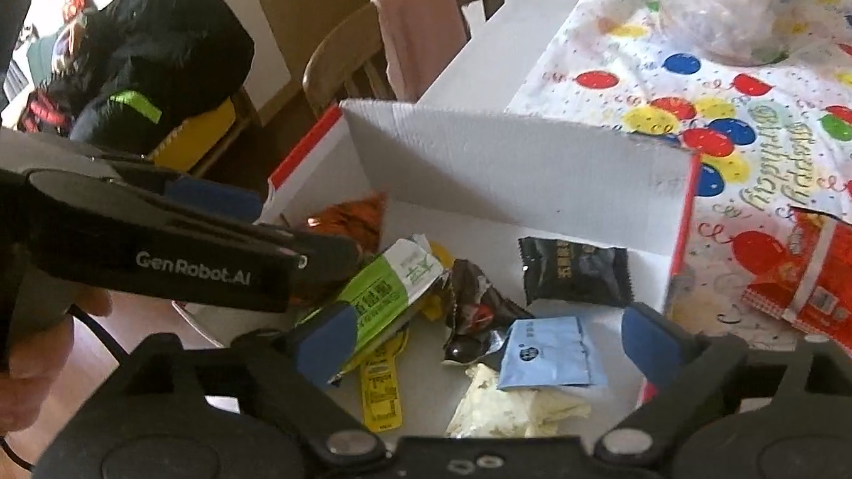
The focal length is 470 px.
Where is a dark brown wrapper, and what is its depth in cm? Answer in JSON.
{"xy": [470, 306], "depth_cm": 30.5}
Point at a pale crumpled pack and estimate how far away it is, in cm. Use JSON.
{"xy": [514, 408], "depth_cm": 23.6}
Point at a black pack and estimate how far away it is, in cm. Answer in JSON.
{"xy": [574, 270], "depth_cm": 31.0}
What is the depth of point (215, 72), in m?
1.522
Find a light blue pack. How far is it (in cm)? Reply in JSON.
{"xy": [548, 351], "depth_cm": 26.5}
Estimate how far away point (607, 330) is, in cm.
30.8
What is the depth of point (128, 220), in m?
0.091
